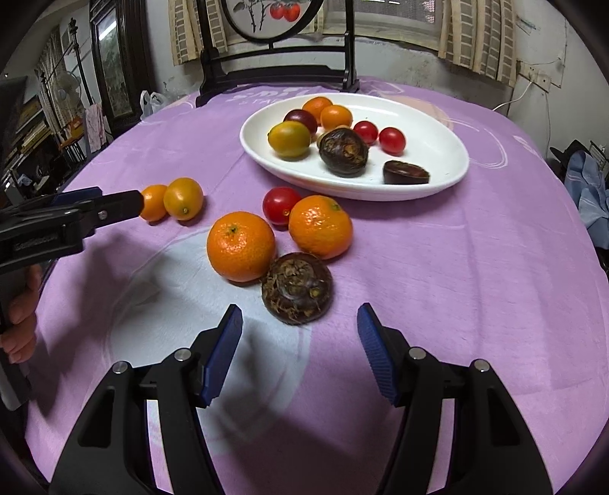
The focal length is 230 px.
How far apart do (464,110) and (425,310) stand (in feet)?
1.481

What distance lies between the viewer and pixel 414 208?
0.605 ft

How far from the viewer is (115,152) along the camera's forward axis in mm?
318

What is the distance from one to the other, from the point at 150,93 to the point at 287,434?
1.783m

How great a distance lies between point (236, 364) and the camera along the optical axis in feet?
0.387

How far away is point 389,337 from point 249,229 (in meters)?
0.095

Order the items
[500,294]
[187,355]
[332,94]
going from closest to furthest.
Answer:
[187,355] → [500,294] → [332,94]

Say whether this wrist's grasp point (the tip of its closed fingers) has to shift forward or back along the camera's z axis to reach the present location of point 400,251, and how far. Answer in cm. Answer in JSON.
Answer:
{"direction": "forward", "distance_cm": 2.9}

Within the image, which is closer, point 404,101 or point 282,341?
point 282,341

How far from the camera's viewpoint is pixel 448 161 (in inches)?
8.03

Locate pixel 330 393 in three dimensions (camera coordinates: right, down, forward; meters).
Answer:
(0.015, 0.076, 0.105)

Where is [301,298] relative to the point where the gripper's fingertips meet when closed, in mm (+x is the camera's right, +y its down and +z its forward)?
(-1, -10, -6)

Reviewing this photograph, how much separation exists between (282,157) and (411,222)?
0.467 feet

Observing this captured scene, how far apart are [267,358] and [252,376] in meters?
0.014

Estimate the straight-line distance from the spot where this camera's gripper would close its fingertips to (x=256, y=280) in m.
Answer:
0.041

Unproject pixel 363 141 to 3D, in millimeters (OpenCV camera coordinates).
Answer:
(56, -97, 192)

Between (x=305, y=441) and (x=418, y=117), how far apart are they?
36.5 cm

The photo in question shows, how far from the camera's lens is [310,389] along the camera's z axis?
10.8 cm

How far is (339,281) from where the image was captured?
0.479 feet

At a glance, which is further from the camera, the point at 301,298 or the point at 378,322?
the point at 301,298

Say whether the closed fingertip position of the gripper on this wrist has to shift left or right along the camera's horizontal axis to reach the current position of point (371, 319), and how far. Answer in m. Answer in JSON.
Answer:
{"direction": "right", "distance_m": 0.031}

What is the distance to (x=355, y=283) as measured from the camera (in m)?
0.144

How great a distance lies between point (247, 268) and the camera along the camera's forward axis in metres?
0.133

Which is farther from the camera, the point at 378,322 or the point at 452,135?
the point at 452,135

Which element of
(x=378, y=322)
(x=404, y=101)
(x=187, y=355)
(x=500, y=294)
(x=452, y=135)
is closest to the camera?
(x=187, y=355)

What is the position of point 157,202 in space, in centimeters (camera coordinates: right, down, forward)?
(-13.1, -4.2, 18.2)

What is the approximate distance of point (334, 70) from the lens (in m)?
0.365
